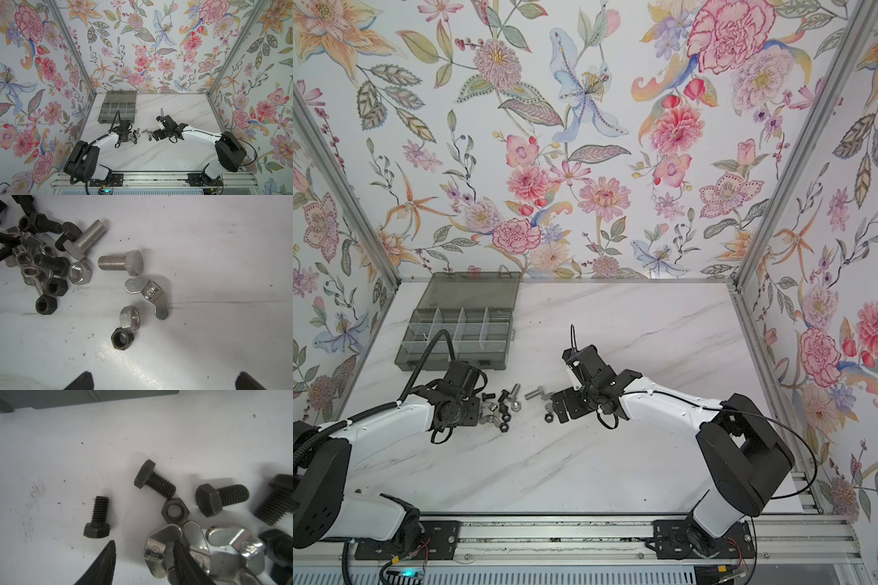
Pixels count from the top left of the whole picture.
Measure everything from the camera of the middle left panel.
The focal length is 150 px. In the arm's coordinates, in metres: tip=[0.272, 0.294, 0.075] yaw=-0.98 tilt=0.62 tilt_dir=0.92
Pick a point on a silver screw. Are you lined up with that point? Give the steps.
Silver screw: pixel (122, 262)
Where the gripper would land if it went straight down: (175, 355)
Offset right in the picture ≈ -0.052 m
Offset up in the picture ≈ 0.091 m
Picture right, in the arm's axes = (cos(yaw), sin(yaw)) = (cos(-0.98), sin(-0.98)) = (0.557, -0.830)
Picture up, in the arm's axes = (-sin(yaw), cos(yaw)) = (0.830, 0.557)
Move = offset right × picture right + offset up × picture up = -0.052 × (0.557, -0.830) + 0.091 × (0.830, 0.557) = (0.047, 0.094) m
New position = tip + move = (0.272, 0.294) + (0.047, 0.094) = (0.319, 0.388) m
Distance to move = √(0.047² + 0.094²) = 0.105 m
Lined up (within 0.02 m)? 0.105 ≥ 0.02, so no
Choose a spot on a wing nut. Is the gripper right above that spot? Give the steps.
Wing nut: pixel (149, 294)
Where the gripper would land if it went straight down: (175, 355)
Offset right in the picture ≈ -0.023 m
Offset up in the picture ≈ 0.059 m
Picture right, in the arm's axes = (cos(yaw), sin(yaw)) = (cos(-0.98), sin(-0.98)) = (0.557, -0.830)
Picture up, in the arm's axes = (-sin(yaw), cos(yaw)) = (0.830, 0.557)
Move = offset right × picture right + offset up × picture up = -0.023 × (0.557, -0.830) + 0.059 × (0.830, 0.557) = (0.036, 0.052) m
New position = tip + move = (0.272, 0.294) + (0.036, 0.052) = (0.308, 0.346) m
Distance to move = √(0.036² + 0.052²) = 0.063 m
Lined up (within 0.02 m)? 0.063 ≥ 0.02, so no
